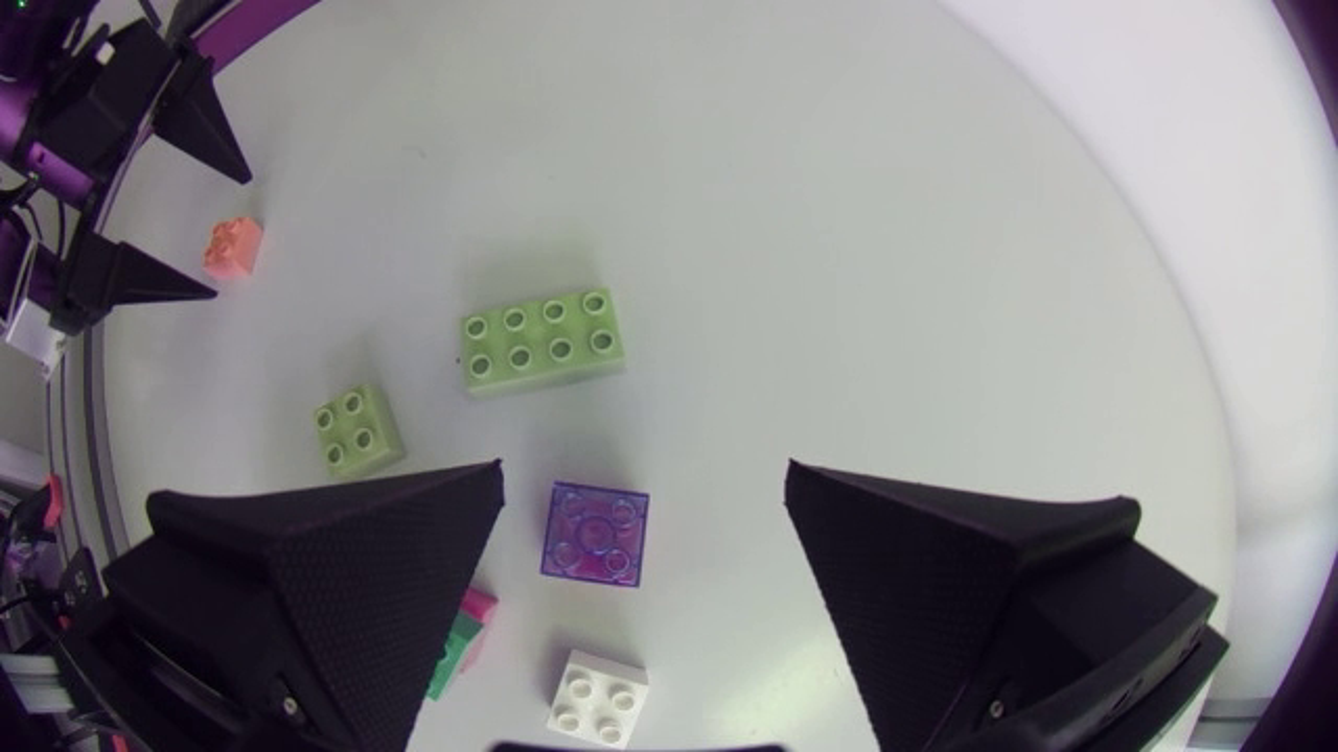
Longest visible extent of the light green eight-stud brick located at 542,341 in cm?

6.4 cm

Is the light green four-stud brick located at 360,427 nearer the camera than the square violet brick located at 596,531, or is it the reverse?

the square violet brick

